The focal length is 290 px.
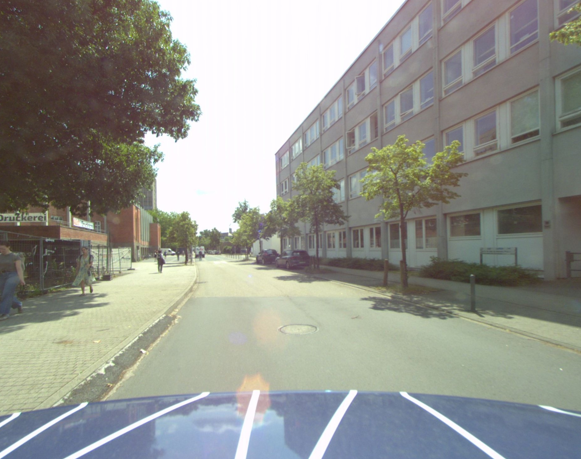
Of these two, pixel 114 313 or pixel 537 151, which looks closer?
pixel 114 313

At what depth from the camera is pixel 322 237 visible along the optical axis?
1148 inches

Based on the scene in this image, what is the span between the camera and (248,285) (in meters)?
13.1

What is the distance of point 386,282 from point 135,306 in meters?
9.94

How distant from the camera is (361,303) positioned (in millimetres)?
8448

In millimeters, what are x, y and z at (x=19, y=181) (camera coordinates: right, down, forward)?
(-11501, -2029, 10943)

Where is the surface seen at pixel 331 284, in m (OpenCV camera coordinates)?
(1.70, 2.50, 13.11)

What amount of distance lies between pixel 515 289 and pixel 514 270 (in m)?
0.97

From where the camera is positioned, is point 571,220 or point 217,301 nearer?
point 217,301

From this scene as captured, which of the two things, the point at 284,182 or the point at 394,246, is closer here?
the point at 394,246

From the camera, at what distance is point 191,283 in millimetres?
13430

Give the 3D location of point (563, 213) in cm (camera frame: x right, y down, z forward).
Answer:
(948, -49, 1148)

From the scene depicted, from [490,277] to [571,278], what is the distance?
10.6 feet

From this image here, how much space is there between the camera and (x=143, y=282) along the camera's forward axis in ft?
44.5

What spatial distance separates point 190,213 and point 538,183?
28.8 metres

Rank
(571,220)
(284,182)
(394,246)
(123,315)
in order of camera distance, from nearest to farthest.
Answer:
1. (123,315)
2. (571,220)
3. (394,246)
4. (284,182)

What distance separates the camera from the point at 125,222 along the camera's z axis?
41056 millimetres

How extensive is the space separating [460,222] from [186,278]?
15098mm

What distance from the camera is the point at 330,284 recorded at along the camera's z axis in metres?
12.9

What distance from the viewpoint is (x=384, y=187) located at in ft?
34.7

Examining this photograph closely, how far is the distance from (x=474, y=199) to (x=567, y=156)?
11.3 ft

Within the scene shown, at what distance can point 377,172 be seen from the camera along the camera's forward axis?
10056 millimetres

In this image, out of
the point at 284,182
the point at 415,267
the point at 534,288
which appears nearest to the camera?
the point at 534,288
